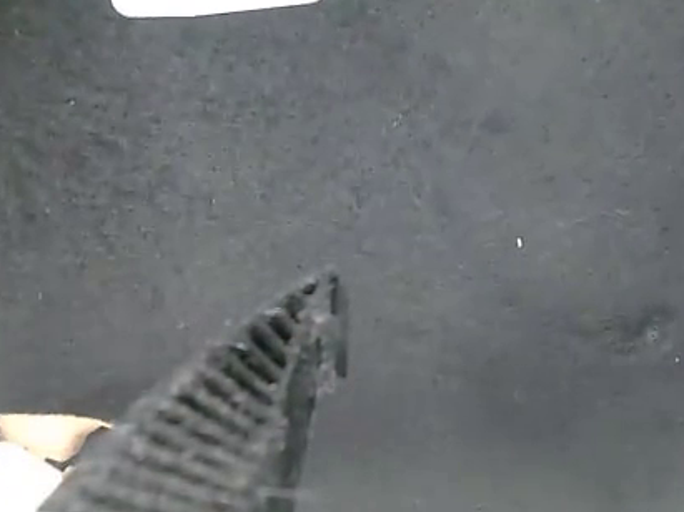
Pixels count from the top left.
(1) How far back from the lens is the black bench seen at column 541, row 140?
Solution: 7.6 in
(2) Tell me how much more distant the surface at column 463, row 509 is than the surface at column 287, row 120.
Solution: 2.7 in
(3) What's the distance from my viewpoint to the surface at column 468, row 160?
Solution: 7.8 in
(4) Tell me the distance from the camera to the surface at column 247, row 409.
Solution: 3.9 in
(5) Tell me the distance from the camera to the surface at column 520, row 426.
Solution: 9.7 in
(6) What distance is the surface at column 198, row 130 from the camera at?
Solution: 8.0 in
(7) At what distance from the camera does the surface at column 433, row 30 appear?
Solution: 7.1 in
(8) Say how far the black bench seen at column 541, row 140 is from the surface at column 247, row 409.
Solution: 4.9 in
